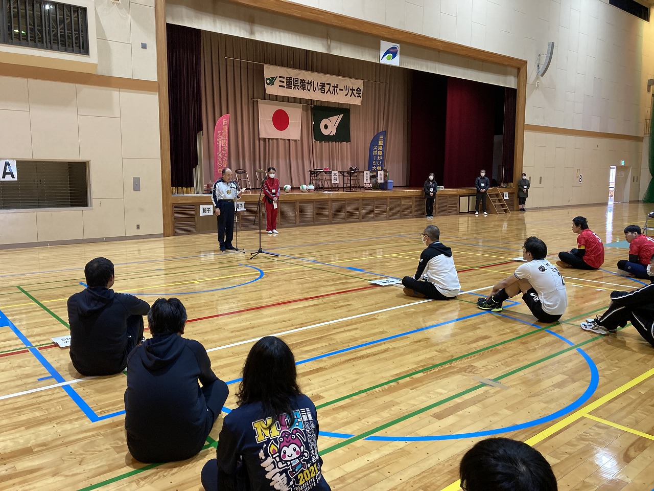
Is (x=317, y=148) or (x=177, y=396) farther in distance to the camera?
(x=317, y=148)

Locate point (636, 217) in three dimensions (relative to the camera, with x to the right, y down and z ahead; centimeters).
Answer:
(1064, -96, 1767)

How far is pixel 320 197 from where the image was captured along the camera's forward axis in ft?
50.8

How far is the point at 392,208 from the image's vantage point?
17.5 meters

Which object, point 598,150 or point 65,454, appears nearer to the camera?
point 65,454

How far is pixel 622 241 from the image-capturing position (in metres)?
11.5

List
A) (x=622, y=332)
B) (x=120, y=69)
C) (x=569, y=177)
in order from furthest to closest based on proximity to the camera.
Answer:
(x=569, y=177)
(x=120, y=69)
(x=622, y=332)

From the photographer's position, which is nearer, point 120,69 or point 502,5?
point 120,69

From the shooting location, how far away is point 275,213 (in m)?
13.2

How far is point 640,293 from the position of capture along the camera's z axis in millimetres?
4332

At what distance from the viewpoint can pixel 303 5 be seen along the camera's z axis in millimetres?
13734

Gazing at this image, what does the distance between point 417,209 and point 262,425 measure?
1698cm

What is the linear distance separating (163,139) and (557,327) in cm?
985

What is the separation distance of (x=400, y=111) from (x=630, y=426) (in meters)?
20.6

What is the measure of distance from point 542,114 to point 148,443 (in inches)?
882

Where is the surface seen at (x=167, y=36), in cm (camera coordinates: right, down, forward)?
(-399, -521, 1284)

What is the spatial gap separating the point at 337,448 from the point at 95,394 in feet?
5.99

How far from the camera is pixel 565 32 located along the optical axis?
22016 millimetres

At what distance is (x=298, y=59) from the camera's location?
61.3 ft

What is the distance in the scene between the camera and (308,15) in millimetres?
13945

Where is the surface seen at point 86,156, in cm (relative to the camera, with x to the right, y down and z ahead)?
(-514, -190, 1099)

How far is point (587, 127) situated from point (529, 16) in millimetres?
6574

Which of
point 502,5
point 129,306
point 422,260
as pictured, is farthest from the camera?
point 502,5
